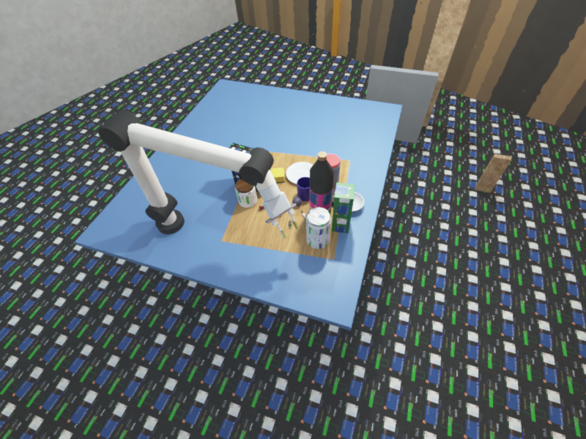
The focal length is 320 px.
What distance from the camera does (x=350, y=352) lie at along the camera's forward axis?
160.3 centimetres

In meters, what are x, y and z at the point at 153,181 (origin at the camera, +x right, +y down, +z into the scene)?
(-0.483, -0.133, 1.104)

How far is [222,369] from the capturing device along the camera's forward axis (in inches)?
62.16

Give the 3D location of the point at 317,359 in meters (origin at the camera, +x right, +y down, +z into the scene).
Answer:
(0.122, 0.699, 1.588)

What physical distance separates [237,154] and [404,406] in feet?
4.384

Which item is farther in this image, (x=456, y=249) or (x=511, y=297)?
(x=456, y=249)

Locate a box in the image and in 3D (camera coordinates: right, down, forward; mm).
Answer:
(343,207), at (180, -43, 1142)

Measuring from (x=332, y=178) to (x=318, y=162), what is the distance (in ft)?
0.268

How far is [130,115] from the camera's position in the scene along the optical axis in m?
0.941

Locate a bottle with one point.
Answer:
(321, 183)

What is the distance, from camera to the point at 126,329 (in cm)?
172.5

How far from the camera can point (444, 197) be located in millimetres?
2194

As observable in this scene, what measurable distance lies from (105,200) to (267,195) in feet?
6.015

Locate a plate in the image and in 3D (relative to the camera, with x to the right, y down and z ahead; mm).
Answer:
(298,171), at (26, -223, 1482)

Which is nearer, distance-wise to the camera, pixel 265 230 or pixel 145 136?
pixel 145 136

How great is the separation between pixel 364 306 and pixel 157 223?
114.2cm

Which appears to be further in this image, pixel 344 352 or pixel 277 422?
pixel 344 352

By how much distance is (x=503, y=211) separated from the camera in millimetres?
2102

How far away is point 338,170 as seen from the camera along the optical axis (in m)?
1.348

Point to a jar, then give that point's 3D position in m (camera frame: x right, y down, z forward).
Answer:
[318,227], at (0.088, 0.029, 1.115)

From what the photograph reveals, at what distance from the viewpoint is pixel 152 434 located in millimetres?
1425
